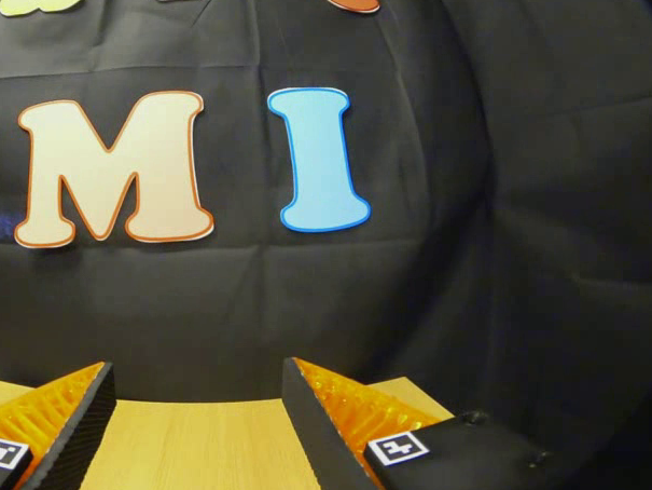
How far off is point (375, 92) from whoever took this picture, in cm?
Estimated at 61.1 centimeters.
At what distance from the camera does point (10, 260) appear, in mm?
Roughly 414 millimeters from the viewpoint.
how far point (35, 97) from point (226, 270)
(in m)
roughly 0.487 meters
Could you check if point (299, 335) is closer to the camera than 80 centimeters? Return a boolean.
true
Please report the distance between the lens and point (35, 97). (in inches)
Its depth is about 16.0 inches.
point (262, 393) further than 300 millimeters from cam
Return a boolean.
true
